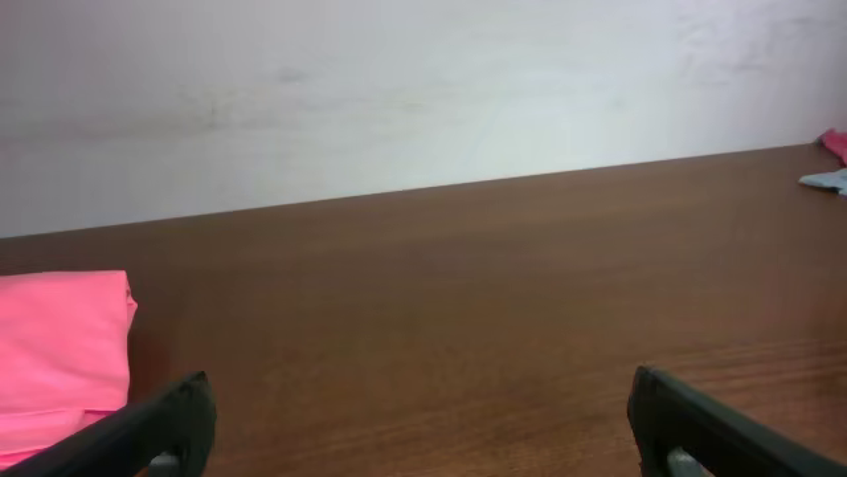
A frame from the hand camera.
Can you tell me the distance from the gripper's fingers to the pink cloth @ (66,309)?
Roughly 35.3 cm.
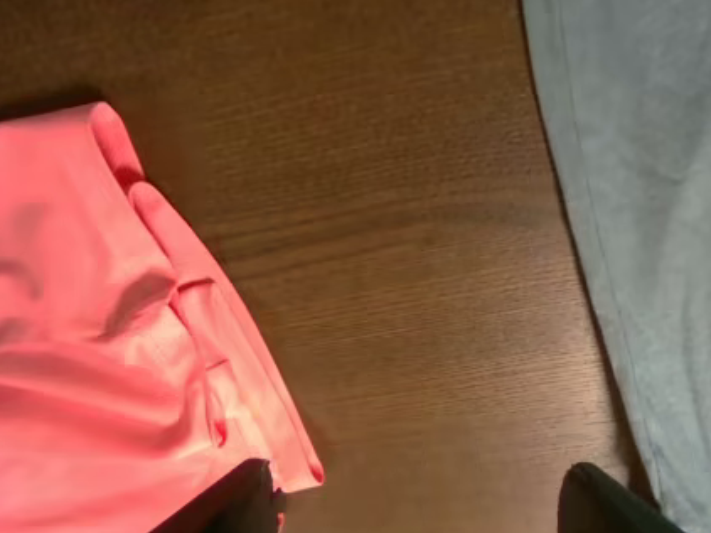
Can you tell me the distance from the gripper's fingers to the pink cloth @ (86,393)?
Roughly 20.6 cm.
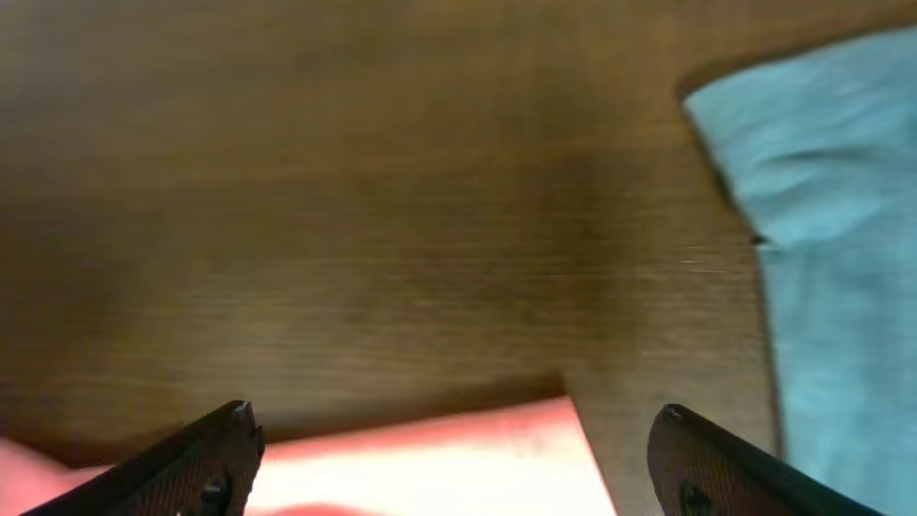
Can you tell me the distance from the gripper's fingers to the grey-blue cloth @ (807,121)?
Roughly 11.7 cm.
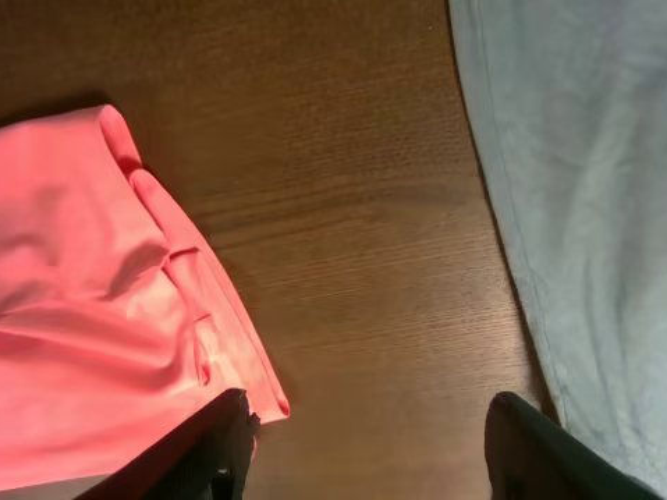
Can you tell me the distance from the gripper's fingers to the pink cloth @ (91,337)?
Roughly 20.8 cm.
